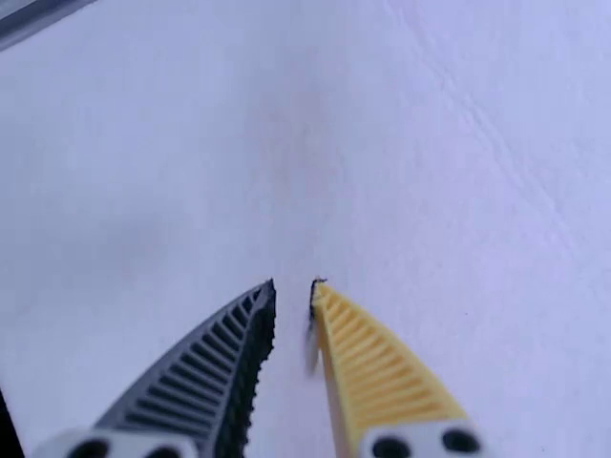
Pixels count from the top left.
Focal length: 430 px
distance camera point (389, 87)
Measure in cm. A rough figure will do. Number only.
25

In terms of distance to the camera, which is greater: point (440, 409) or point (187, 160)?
point (187, 160)

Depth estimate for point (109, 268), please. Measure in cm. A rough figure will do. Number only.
24

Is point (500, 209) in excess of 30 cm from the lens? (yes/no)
no

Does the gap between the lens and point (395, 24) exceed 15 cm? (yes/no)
yes

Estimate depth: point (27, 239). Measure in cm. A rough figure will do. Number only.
25

